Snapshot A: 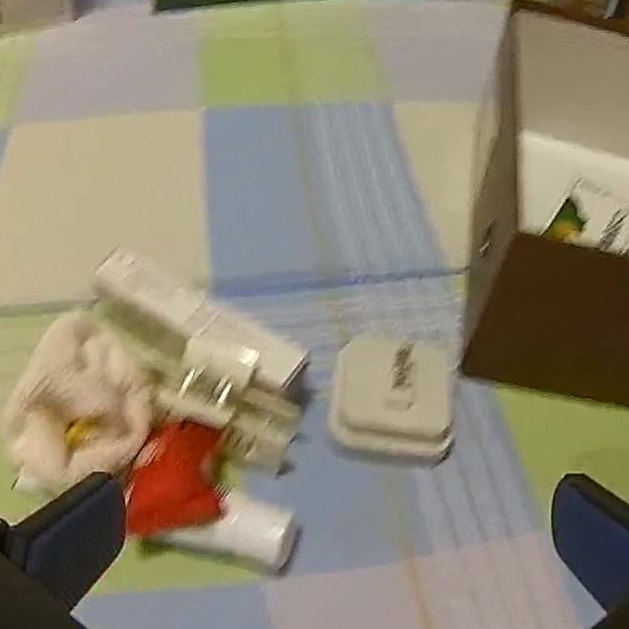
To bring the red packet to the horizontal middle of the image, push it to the right.
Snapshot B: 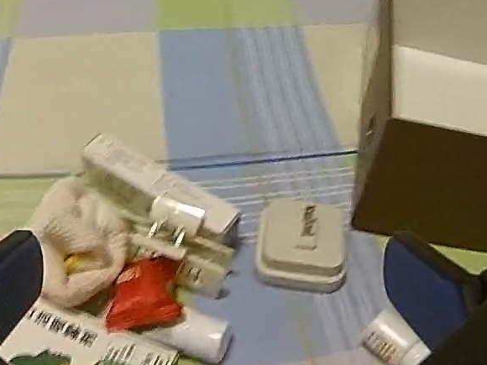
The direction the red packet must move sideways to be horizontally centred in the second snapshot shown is right.
